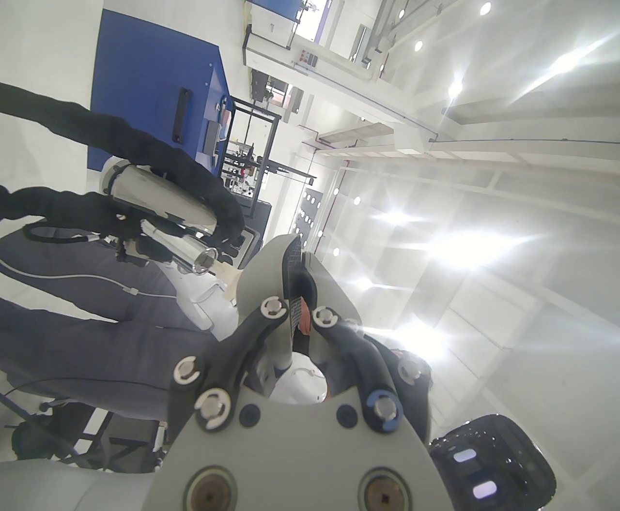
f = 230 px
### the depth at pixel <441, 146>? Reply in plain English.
From the viewpoint of this photo, pixel <441, 146> is 481cm away.

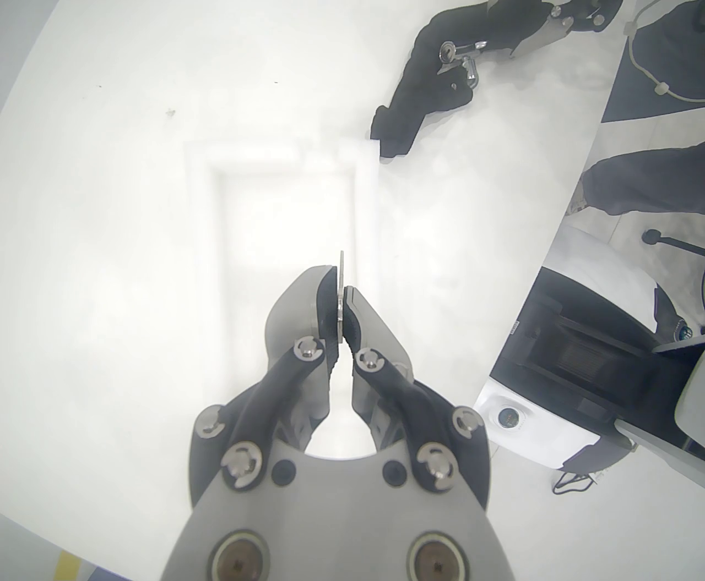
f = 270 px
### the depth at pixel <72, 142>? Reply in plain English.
From the viewpoint of this photo, pixel <72, 142> is 24cm away.

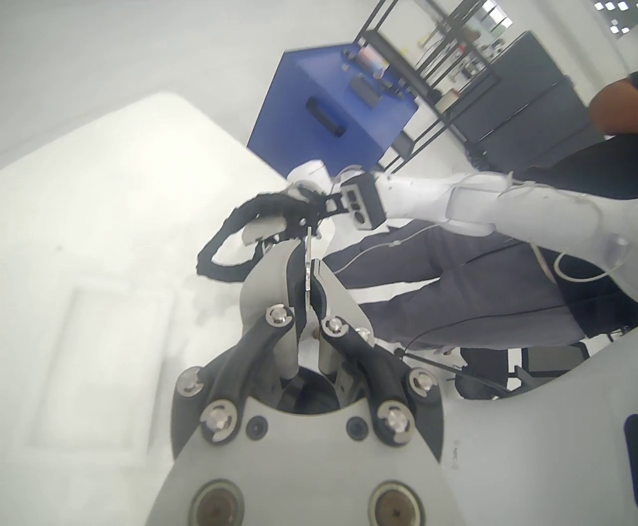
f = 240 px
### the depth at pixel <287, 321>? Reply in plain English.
From the viewpoint of this photo, pixel <287, 321> is 9cm away.

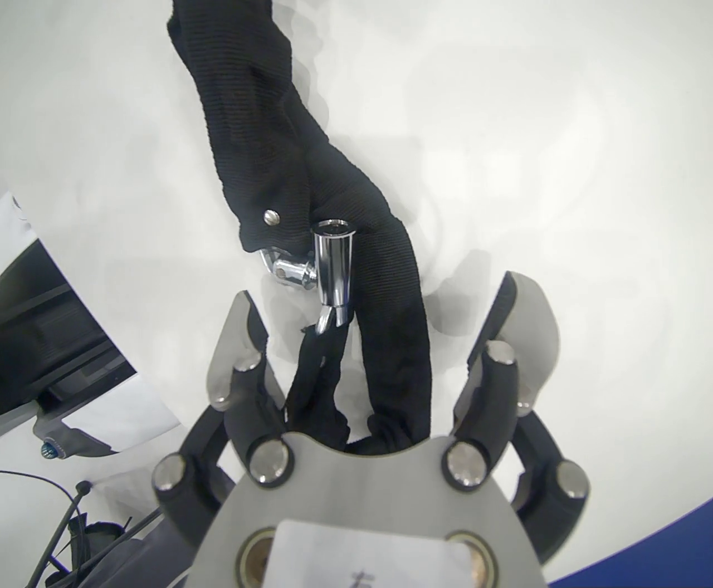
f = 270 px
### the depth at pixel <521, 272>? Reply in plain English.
From the viewpoint of this photo, pixel <521, 272> is 13cm away.

